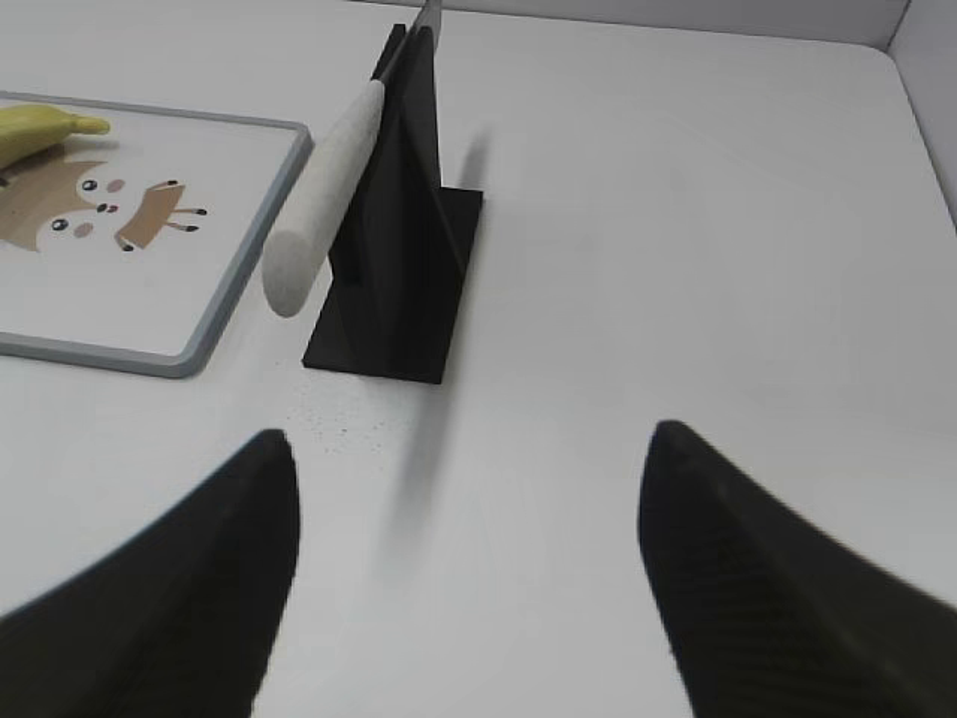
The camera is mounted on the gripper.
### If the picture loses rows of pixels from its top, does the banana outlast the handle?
No.

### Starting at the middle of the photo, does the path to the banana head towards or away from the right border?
Away from.

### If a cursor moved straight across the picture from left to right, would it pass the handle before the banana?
No.

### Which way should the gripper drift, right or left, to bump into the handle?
Left.

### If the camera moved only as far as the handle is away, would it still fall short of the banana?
Yes.

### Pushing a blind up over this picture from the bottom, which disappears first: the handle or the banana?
The handle.

